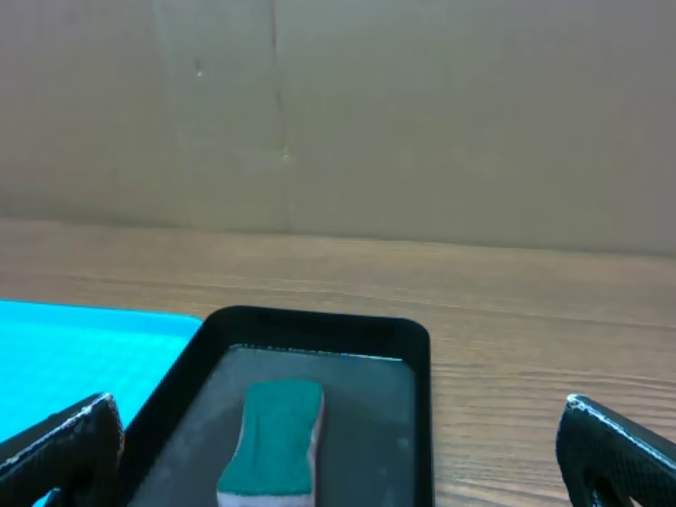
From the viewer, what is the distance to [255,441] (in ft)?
0.944

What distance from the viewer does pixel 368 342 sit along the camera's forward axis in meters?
0.393

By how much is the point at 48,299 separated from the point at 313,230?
0.333 metres

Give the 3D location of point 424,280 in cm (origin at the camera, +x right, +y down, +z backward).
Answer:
(9.9, 3.2, -52.6)

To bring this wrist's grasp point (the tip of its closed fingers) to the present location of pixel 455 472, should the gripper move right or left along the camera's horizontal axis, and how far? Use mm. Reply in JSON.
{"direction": "right", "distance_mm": 77}

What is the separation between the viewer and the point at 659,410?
34.2 centimetres

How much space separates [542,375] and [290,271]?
29.7 centimetres

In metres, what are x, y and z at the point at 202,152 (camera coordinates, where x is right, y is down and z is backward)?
(-0.186, -0.138, -0.624)

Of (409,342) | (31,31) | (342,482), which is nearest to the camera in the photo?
(342,482)

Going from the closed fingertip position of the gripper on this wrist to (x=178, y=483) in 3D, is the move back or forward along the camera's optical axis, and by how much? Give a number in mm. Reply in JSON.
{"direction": "forward", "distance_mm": 194}

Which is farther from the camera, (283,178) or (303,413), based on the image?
(283,178)

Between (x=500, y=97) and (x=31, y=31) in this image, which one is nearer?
(x=500, y=97)

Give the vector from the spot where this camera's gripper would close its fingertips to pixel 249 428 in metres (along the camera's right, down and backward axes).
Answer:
(-0.057, 0.080, -0.203)

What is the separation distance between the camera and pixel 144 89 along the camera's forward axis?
59.7 cm

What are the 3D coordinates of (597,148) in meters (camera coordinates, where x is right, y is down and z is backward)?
(0.301, -0.122, -0.526)

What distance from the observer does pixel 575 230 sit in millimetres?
577

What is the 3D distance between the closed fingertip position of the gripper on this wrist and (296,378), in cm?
29.2

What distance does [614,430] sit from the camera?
76 mm

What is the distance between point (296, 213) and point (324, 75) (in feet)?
0.619

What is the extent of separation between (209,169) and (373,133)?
23.6 centimetres

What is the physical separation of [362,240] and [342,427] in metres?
0.336

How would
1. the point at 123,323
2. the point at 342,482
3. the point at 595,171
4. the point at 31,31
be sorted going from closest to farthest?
the point at 342,482
the point at 123,323
the point at 595,171
the point at 31,31

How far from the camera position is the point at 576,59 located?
48.8 cm

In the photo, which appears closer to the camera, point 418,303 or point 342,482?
point 342,482

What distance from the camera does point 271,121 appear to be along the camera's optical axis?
586 mm

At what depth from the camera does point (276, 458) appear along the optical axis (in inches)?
10.80

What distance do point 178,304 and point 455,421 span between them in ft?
1.010
